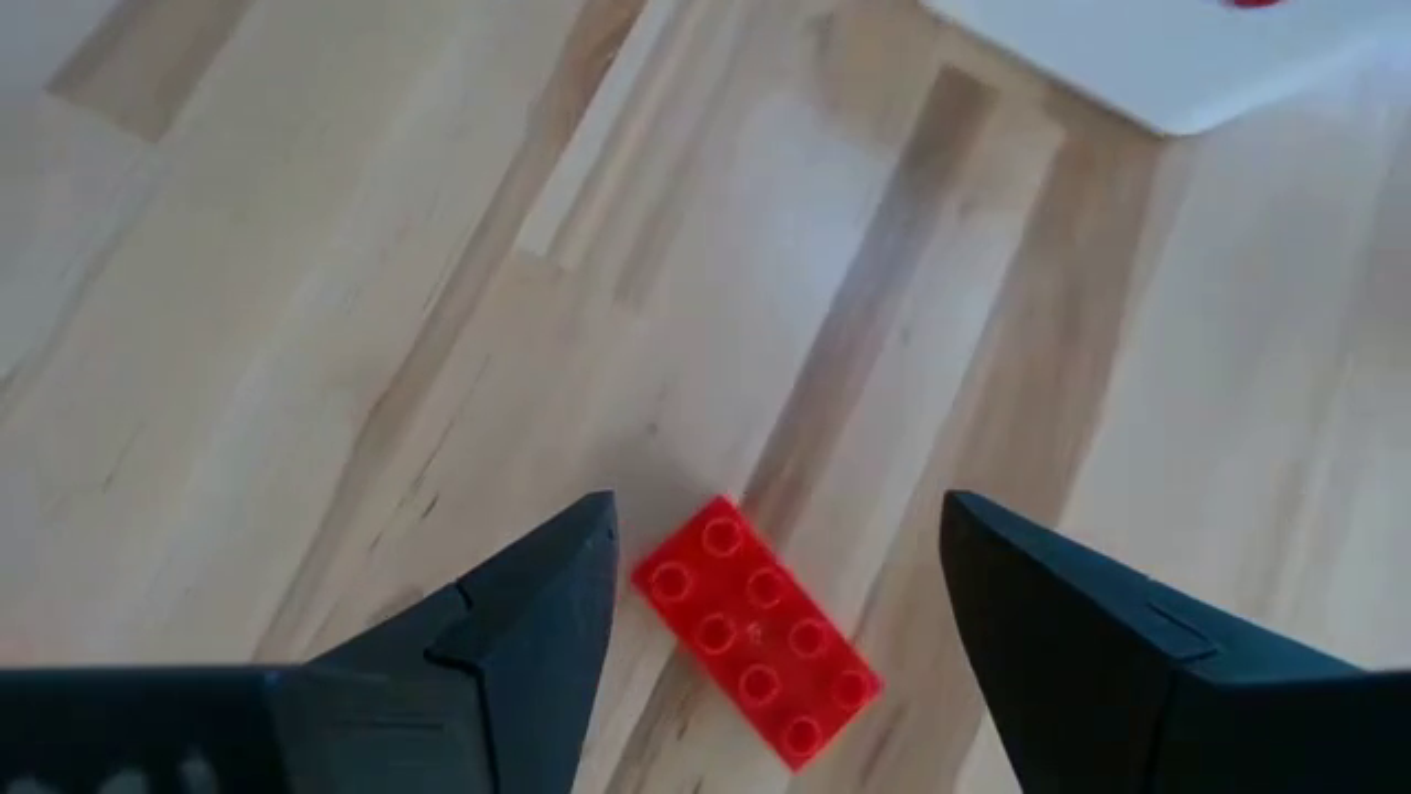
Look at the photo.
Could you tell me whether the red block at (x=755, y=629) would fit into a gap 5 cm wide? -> Yes.
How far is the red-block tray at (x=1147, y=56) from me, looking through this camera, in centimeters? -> Approx. 19.7 cm.
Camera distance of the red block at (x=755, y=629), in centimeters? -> Approx. 17.3 cm.
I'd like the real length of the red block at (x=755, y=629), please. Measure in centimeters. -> Approx. 6.3 cm.
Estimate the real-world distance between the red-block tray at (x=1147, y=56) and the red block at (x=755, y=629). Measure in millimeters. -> Approx. 189 mm.
